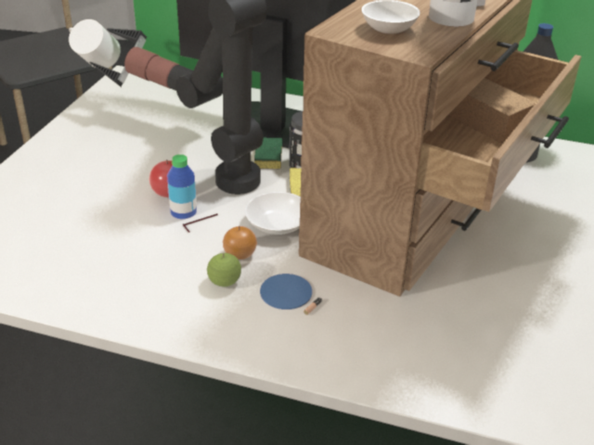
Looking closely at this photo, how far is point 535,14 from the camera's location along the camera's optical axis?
75.02 inches

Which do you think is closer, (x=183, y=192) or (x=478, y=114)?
(x=478, y=114)

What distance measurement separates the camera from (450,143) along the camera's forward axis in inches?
56.08

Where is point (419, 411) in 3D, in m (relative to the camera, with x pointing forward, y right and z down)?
(1.223, 0.188, 0.291)

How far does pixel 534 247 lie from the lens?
156.2 centimetres

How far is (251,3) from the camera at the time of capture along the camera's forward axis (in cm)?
146.3

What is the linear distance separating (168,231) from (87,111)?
552 mm

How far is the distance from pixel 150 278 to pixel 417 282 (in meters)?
0.492

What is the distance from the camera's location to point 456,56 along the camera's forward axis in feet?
4.036

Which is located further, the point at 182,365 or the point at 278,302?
the point at 278,302

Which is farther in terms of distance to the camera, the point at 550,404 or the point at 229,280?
the point at 229,280

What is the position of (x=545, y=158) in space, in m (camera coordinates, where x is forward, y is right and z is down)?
(1.838, 0.575, -0.149)

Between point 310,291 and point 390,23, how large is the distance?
494mm

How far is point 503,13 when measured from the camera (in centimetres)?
137.7

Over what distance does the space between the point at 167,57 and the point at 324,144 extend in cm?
108.7

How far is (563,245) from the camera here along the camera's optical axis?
1571 millimetres

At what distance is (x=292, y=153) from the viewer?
1.737m
